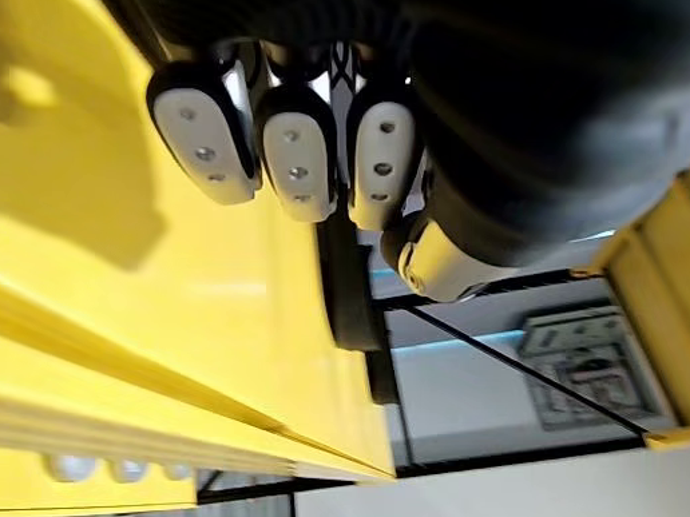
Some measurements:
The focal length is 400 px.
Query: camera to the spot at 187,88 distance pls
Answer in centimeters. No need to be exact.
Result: 9 centimeters
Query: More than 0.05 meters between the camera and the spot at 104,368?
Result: yes
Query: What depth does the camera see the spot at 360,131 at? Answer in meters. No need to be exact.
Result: 0.09 meters
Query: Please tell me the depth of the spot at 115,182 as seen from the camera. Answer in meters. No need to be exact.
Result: 0.11 meters
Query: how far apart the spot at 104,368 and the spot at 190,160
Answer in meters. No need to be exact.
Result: 0.05 meters
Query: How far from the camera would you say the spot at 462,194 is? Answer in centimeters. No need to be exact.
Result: 7 centimeters
